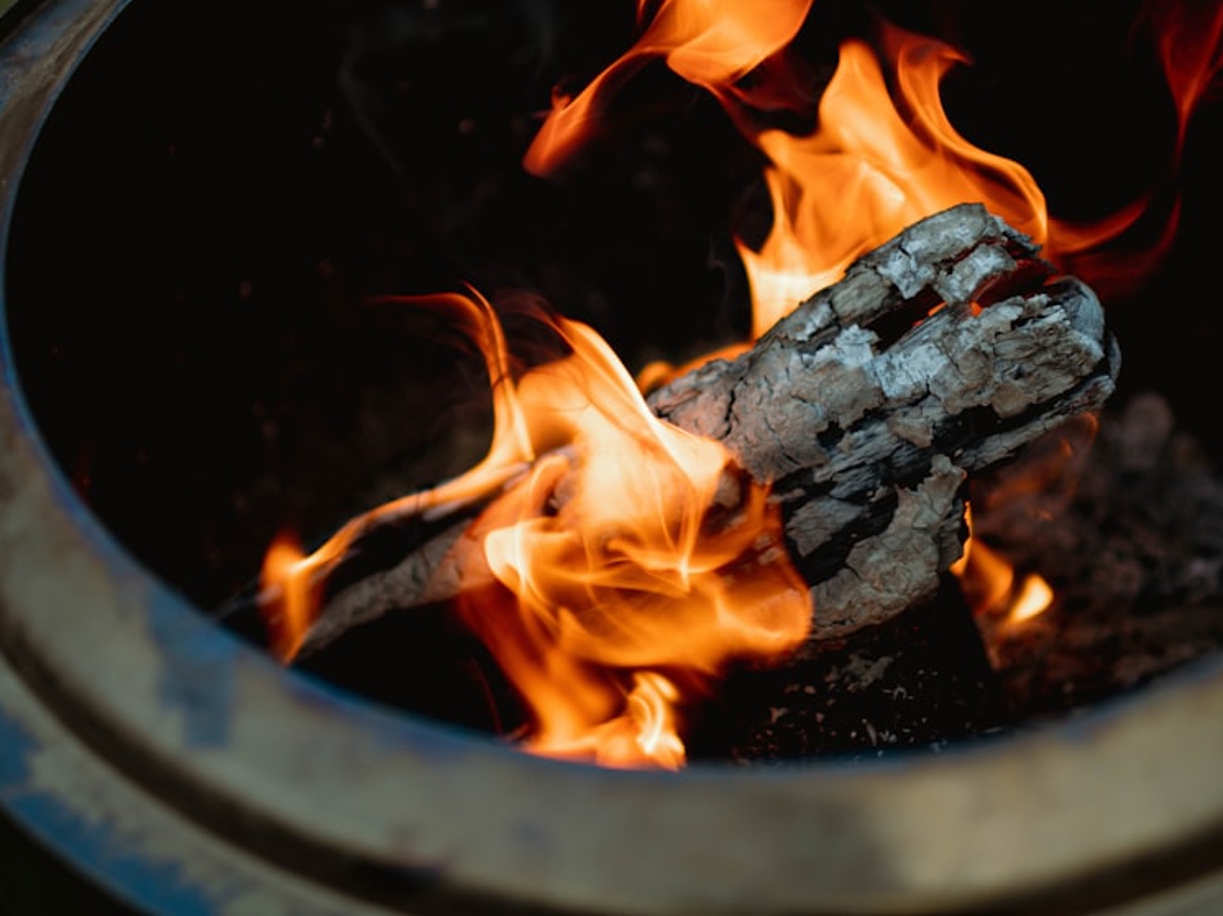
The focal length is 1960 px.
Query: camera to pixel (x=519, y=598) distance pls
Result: 23.4 in.
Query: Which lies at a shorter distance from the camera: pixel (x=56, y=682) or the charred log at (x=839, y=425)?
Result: Pixel (x=56, y=682).
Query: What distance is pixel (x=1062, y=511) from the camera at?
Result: 29.1 in.
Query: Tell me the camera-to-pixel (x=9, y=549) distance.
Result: 17.8 in.
